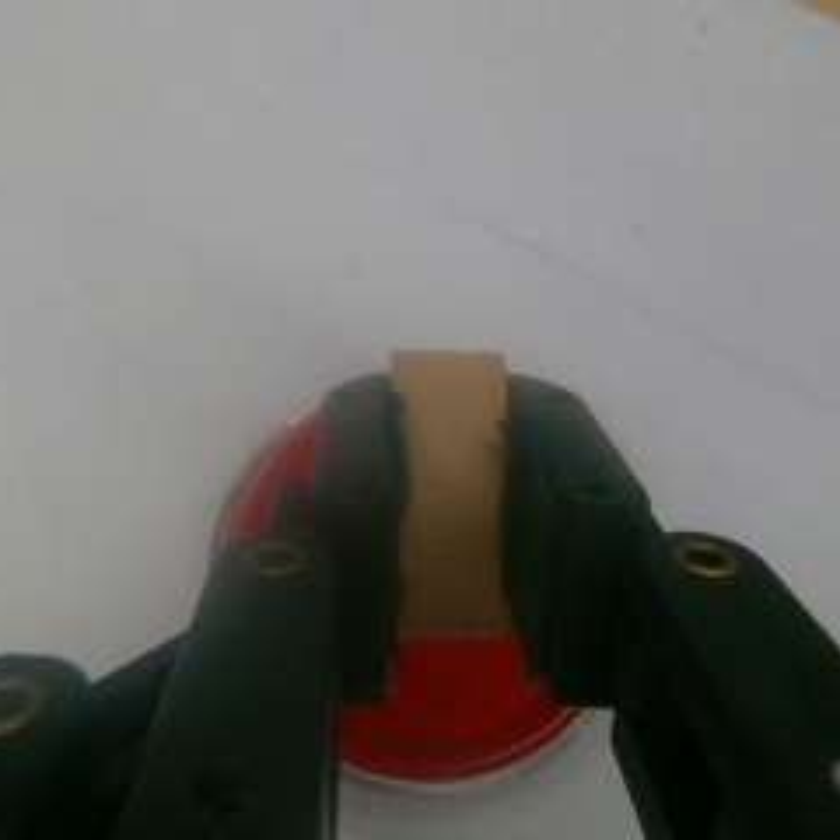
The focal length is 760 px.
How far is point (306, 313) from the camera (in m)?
0.184
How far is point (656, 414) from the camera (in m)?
0.181
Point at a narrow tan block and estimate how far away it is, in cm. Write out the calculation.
Position in the image: (449, 383)
Edges: (449, 354), (453, 630)
Size in pixels = √((453 − 449)² + (630 − 354)²) = 276 px
Real size ≈ 3.5 cm
Distance from the camera = focal length × real size / size in pixels = 760 × 3.5 / 276 = 9.6 cm
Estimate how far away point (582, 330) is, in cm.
19.0
